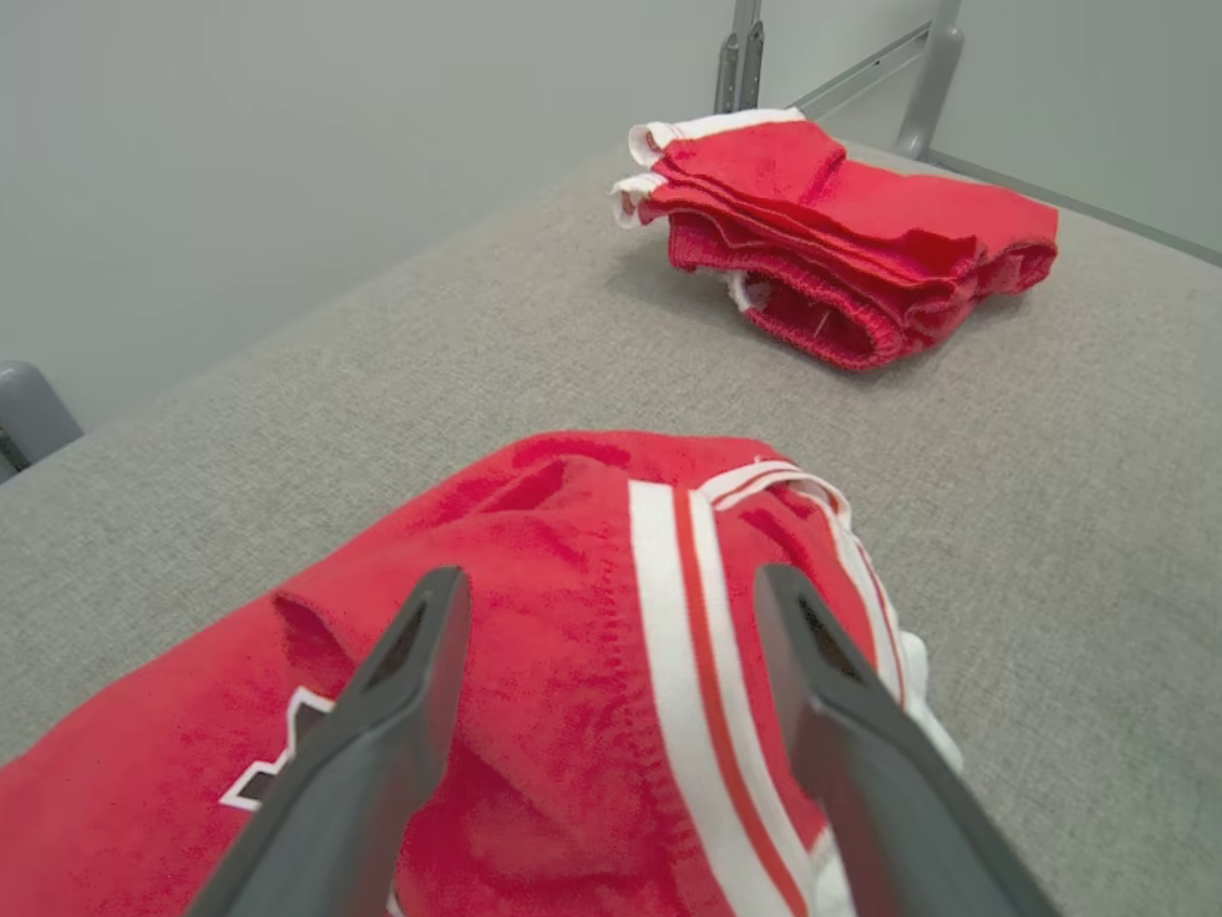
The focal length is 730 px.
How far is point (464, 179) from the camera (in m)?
0.74
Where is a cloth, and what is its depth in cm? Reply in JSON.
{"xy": [861, 253], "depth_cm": 27.0}
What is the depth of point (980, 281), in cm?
30.5
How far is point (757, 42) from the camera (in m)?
0.99
